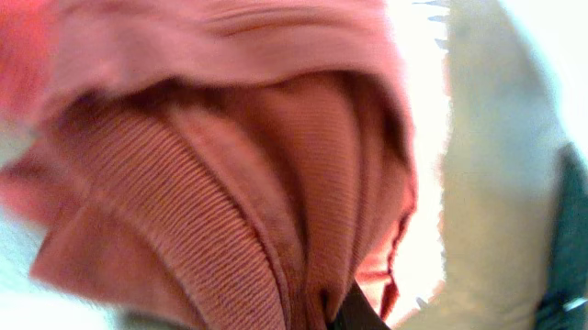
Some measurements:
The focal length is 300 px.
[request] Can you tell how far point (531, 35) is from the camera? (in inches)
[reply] 14.7 in
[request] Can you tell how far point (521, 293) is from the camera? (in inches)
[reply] 18.0 in
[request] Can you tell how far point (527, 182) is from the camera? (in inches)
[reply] 17.3 in
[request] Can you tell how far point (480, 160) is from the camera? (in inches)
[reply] 13.5 in
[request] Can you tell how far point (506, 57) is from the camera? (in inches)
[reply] 14.4 in
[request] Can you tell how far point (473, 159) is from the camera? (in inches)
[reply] 13.1 in
